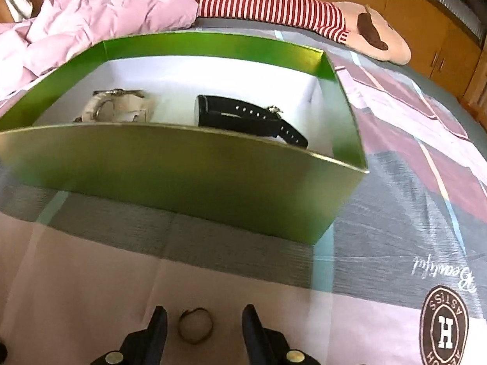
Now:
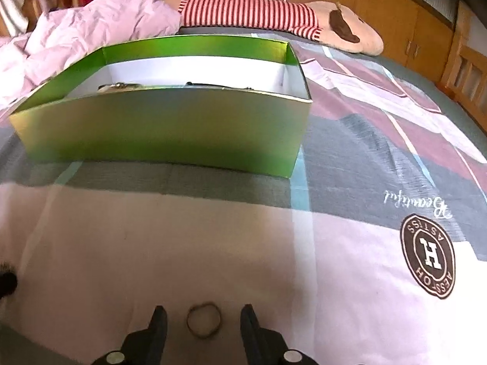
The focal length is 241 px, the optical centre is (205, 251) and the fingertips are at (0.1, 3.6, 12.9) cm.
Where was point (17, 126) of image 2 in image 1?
out of view
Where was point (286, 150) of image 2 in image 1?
[316, 215]
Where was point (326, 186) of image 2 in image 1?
[353, 255]
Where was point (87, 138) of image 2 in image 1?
[77, 170]
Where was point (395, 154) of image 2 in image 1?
[431, 209]
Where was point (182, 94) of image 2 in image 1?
[196, 142]
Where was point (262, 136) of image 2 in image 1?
[289, 196]
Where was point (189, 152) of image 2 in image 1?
[197, 205]
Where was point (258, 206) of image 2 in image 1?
[273, 284]
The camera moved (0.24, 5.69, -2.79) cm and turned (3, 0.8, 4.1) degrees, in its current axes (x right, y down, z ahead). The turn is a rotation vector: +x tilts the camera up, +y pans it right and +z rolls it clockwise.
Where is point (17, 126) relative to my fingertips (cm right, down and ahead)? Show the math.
Same point in image 1: out of view, so can't triangulate
Estimated depth ≈ 16.3 cm
Right of the camera ≈ -19.2 cm
Down from the camera ≈ -12.7 cm
From the fingertips = (right, down, depth) - fingertips = (-19.2, -12.7, 16.3) - (0.1, 3.6, 12.9) = (-19.3, -16.3, 3.4) cm
Between the fingers? no
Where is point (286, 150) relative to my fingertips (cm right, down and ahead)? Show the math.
Same point in image 1: (316, 215)
Lens distortion: too large to triangulate
Estimated depth ≈ 15.6 cm
Right of the camera ≈ 5.8 cm
Down from the camera ≈ -7.2 cm
From the fingertips = (right, down, depth) - fingertips = (5.8, -7.2, 15.6) - (0.1, 3.6, 12.9) = (5.7, -10.8, 2.7) cm
Between the fingers? no
